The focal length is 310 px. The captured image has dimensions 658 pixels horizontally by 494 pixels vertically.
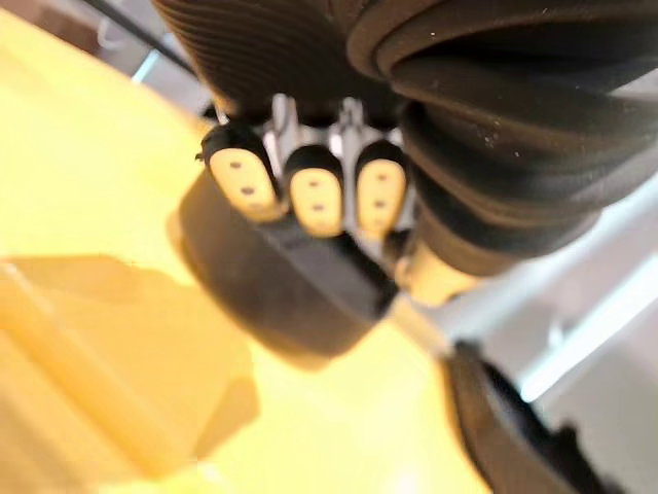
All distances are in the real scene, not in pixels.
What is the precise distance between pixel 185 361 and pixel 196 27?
114 mm

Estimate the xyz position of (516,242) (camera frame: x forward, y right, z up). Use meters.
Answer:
(0.064, 0.037, 0.003)

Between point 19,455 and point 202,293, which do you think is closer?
point 19,455

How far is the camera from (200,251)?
17.0 cm

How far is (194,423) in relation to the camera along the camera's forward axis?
11.1 centimetres

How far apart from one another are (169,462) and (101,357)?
0.139 ft

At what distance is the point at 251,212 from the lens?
0.103 m

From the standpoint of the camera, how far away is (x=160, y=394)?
111mm

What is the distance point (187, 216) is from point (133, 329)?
75mm

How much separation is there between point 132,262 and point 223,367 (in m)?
0.066

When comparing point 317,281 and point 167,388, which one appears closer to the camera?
point 167,388

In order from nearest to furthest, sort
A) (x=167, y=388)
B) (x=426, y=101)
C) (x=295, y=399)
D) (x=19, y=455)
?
1. (x=426, y=101)
2. (x=19, y=455)
3. (x=167, y=388)
4. (x=295, y=399)

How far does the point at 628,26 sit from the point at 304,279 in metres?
0.143

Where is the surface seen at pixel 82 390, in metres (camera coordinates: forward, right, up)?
(0.098, -0.079, -0.041)

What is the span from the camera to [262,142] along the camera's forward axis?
0.088m

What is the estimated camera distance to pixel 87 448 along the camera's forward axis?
8.9 cm

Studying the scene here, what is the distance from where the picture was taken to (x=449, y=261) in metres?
0.076

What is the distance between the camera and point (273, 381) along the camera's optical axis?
0.493ft

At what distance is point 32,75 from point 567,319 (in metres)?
1.006

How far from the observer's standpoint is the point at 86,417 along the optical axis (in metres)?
0.094

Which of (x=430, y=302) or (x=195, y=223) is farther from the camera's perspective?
(x=195, y=223)

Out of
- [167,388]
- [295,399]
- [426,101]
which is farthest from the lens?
[295,399]

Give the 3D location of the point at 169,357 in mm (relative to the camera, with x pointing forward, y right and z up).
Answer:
(124, -66, -39)
